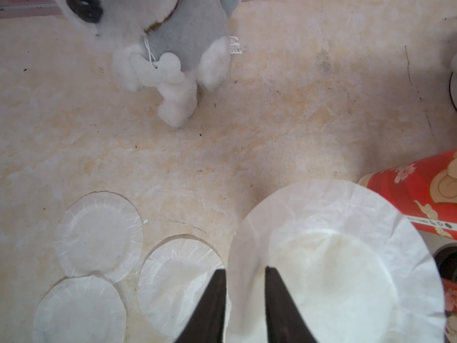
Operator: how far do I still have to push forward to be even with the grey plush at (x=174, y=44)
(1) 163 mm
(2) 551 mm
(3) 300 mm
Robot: 1
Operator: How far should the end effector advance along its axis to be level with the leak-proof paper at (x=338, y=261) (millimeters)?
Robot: 12 mm
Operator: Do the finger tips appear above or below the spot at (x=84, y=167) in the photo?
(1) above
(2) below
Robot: 2
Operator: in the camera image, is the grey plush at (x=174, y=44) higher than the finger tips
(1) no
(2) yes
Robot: 2
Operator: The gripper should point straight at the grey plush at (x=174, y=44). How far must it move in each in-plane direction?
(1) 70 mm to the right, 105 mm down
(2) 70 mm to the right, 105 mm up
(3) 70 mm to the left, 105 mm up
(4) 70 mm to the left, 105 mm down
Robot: 3
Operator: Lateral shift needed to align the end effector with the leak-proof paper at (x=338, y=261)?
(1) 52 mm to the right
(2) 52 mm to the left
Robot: 1
